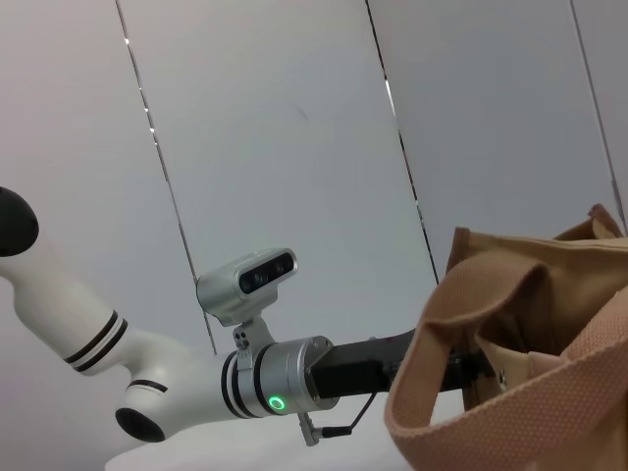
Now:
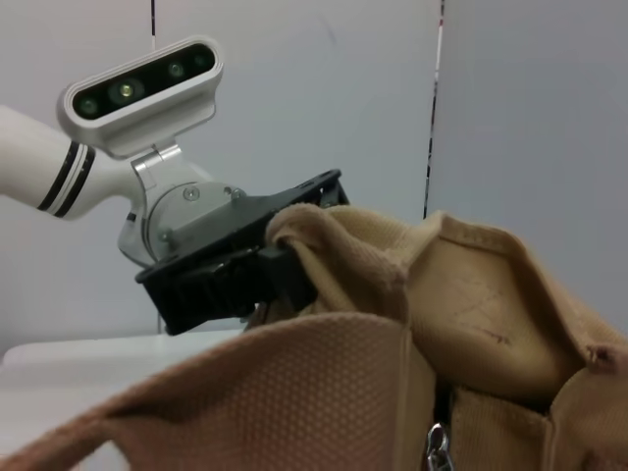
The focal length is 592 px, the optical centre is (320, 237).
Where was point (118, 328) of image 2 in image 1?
hidden
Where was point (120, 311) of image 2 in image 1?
hidden
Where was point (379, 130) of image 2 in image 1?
[365, 180]
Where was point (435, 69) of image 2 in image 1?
[393, 116]
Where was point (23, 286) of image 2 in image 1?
[105, 402]
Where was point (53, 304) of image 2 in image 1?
hidden
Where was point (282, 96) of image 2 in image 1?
[278, 175]
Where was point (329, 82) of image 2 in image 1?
[312, 153]
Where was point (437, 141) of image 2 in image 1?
[415, 175]
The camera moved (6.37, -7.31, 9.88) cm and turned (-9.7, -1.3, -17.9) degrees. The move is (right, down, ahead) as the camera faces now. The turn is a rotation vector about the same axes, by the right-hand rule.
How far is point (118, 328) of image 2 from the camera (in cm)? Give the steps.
In image 1: hidden, so can't triangulate
Depth ≈ 81.9 cm
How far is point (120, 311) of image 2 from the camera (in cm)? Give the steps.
In image 1: hidden, so can't triangulate
Depth ≈ 81.3 cm
